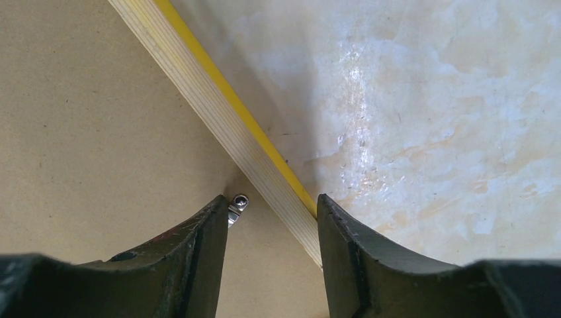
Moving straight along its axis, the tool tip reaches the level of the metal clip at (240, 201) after 0.6cm.
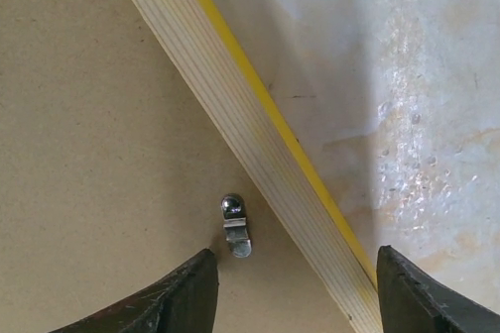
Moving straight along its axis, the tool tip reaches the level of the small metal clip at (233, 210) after 1.2cm.
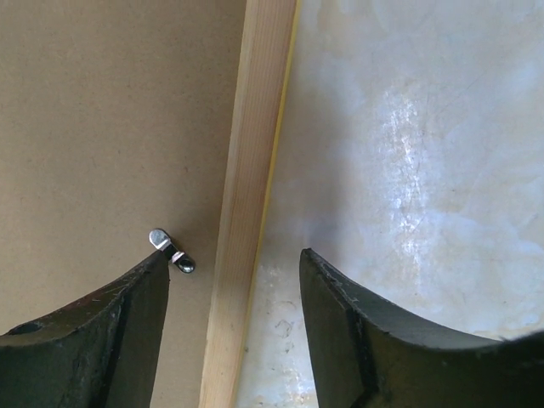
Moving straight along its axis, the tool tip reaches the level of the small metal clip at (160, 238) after 1.1cm.
